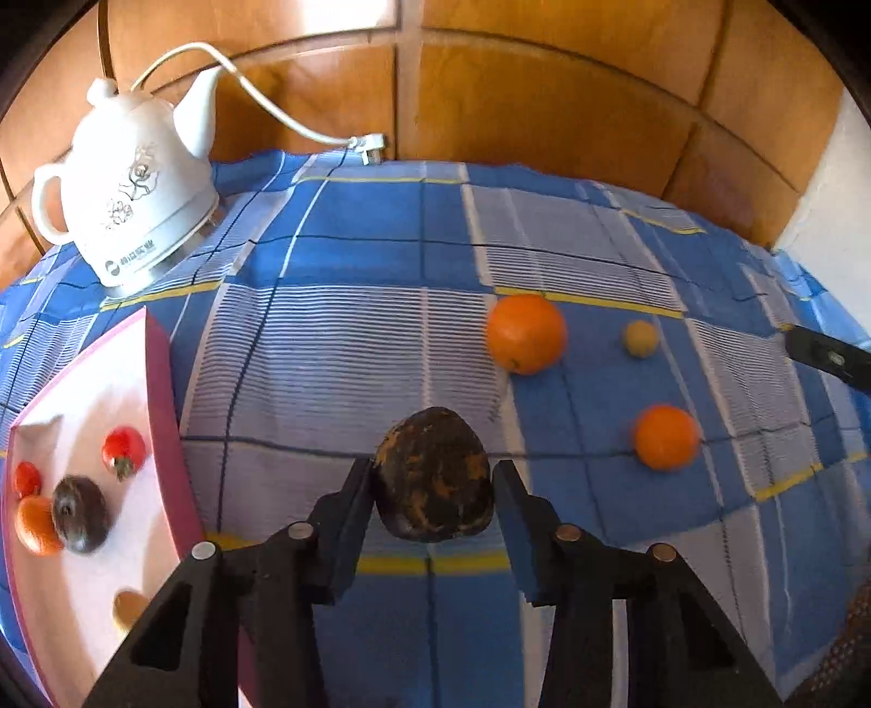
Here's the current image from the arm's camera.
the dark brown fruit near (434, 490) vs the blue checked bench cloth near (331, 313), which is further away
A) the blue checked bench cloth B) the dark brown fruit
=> A
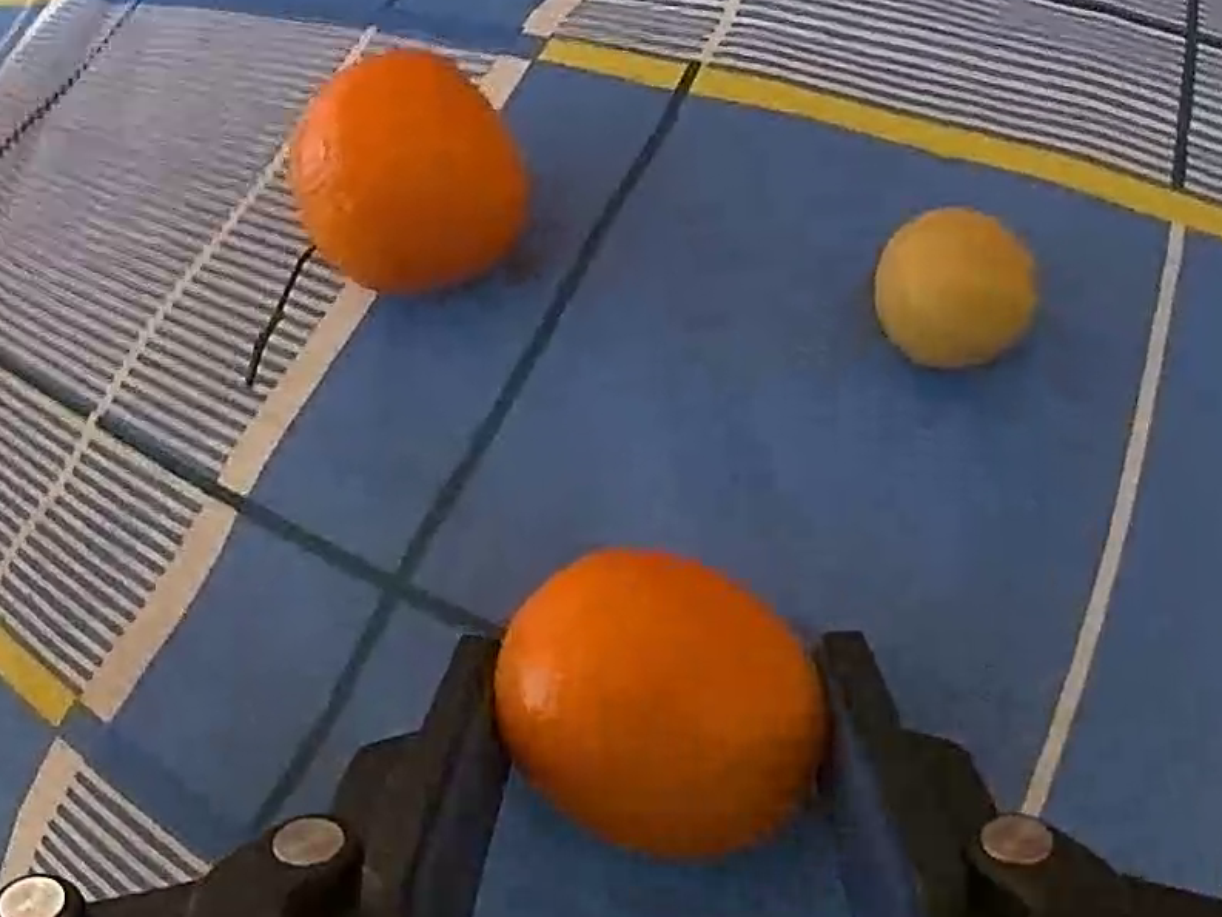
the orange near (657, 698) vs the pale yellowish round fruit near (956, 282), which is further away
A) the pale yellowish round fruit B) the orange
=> A
